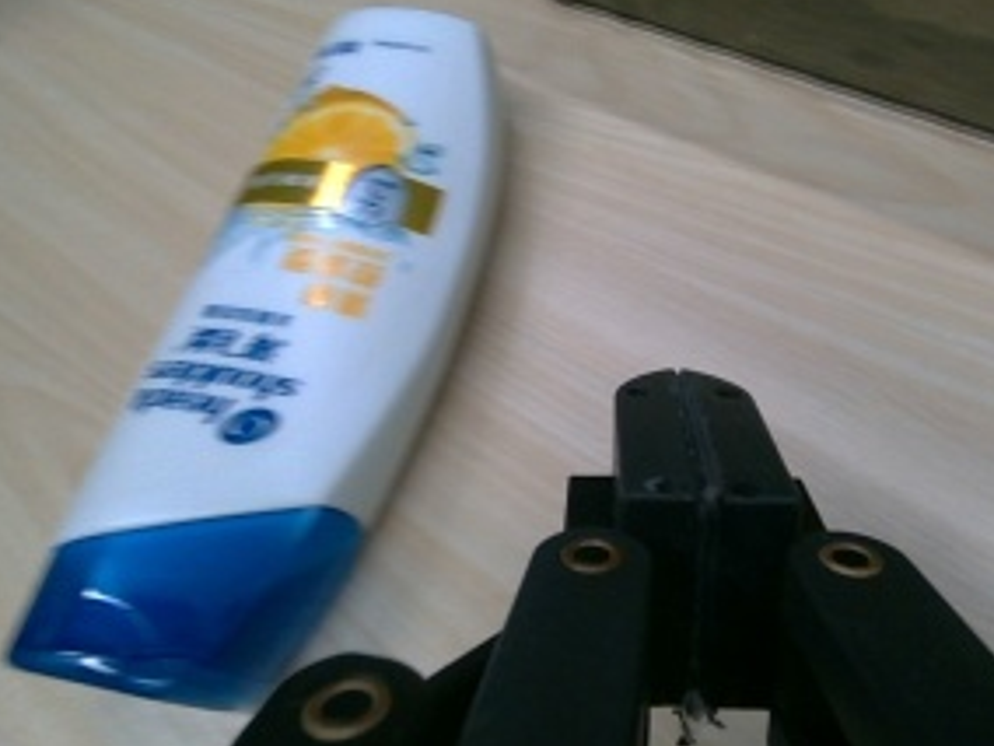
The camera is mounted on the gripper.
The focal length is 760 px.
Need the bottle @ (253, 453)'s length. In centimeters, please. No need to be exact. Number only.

16

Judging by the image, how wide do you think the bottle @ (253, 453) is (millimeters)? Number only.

55

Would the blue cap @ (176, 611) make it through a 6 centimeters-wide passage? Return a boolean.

true

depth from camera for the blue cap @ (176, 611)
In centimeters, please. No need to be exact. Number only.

13

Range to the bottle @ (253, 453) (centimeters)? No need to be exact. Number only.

14

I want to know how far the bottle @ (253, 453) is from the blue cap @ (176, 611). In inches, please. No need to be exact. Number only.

1

